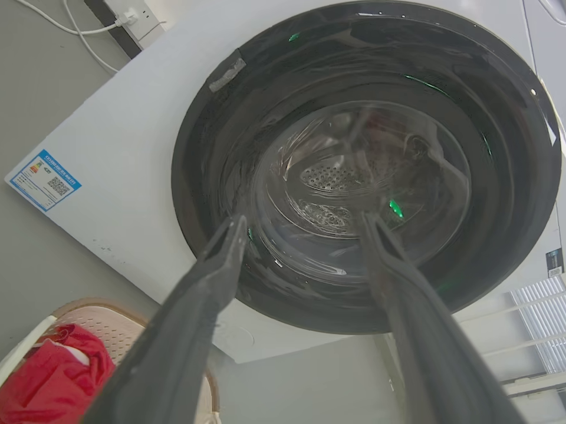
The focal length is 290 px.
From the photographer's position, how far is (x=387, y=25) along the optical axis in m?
0.27

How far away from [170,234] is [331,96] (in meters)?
0.35

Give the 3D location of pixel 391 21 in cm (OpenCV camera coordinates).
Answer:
(10.5, -18.6, 26.3)

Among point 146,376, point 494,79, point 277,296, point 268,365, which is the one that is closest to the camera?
point 146,376

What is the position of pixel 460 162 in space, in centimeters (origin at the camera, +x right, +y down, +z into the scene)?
(23.1, -6.5, 35.5)

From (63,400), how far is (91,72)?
0.80m

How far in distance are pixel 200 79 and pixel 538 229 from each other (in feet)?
1.57

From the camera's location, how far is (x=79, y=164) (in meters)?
0.45

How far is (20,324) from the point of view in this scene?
0.45 metres

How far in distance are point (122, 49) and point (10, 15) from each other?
30.6cm

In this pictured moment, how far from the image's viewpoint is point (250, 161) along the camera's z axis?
1.285 ft

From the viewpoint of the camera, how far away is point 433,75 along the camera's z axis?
11.40 inches

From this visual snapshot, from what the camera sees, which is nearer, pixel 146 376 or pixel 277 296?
pixel 146 376

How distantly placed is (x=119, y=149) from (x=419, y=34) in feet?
1.33

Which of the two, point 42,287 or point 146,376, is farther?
point 42,287

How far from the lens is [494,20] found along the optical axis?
0.27 meters

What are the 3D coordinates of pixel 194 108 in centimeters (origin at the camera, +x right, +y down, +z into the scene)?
(-10.1, -12.0, 33.6)

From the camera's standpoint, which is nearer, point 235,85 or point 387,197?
point 235,85

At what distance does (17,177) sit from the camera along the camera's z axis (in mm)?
483

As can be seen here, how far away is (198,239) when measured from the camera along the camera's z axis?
0.45 metres

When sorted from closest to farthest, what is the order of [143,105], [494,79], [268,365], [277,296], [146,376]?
1. [146,376]
2. [494,79]
3. [143,105]
4. [277,296]
5. [268,365]

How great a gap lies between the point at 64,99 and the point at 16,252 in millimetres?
392

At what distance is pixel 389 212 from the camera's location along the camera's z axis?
476 millimetres
